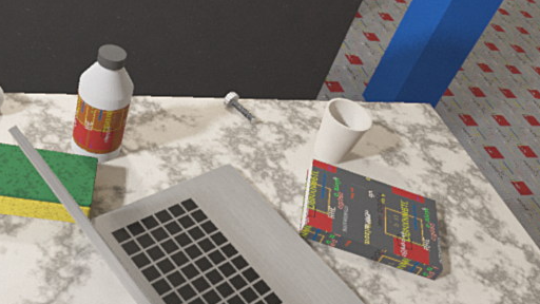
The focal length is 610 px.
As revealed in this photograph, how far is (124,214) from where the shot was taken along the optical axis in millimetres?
684

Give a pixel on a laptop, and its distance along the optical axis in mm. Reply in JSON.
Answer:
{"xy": [238, 295], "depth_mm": 655}

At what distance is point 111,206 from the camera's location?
2.303 feet

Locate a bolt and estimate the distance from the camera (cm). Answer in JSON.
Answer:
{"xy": [237, 106], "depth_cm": 88.8}

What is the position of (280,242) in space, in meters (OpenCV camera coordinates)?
(0.012, 0.108, 0.728)

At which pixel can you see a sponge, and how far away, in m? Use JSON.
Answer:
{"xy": [29, 190], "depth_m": 0.637}

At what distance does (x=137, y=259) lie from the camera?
0.646 metres

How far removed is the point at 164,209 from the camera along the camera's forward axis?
70.7cm

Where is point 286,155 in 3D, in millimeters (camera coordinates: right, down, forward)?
(23, 5, 866)

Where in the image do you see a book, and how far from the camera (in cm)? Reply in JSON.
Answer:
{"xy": [371, 220], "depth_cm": 79.1}

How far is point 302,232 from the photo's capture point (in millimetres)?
758

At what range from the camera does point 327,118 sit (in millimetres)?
843

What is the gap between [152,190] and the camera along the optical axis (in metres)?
0.739

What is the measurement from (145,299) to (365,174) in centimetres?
52.9

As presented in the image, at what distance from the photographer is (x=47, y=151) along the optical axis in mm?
684
